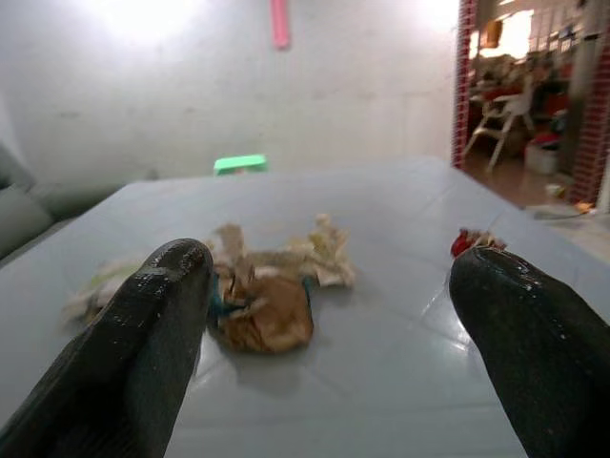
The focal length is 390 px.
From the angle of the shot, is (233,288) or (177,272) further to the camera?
(233,288)

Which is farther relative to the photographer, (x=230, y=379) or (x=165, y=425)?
(x=230, y=379)

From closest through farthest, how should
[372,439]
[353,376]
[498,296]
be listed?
1. [498,296]
2. [372,439]
3. [353,376]

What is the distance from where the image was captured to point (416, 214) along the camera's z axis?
1.976 feet

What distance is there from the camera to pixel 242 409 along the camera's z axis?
10.46 inches

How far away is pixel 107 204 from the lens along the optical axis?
0.844 meters

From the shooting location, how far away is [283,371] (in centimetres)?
29.7

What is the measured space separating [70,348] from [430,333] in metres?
0.307

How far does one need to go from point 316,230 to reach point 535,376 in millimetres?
370

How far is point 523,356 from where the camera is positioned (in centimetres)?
7.3

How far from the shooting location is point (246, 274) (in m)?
0.371

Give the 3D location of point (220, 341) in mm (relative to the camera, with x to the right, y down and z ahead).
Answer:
(-76, 101, 338)

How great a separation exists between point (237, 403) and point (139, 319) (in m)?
0.235

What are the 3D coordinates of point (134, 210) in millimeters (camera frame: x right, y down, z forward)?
(-358, -32, 798)

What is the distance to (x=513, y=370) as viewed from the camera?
0.076 meters

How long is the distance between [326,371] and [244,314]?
0.273ft

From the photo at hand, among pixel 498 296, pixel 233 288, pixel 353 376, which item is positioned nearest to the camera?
pixel 498 296

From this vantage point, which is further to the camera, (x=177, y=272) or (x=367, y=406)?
(x=367, y=406)

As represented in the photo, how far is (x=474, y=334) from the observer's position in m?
0.091

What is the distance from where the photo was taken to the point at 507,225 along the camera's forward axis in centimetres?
52.5

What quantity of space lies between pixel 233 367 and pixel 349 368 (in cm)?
9.1

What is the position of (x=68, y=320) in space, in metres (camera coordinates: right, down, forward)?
(-0.243, 0.095, 0.390)

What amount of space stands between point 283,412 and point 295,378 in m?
0.032
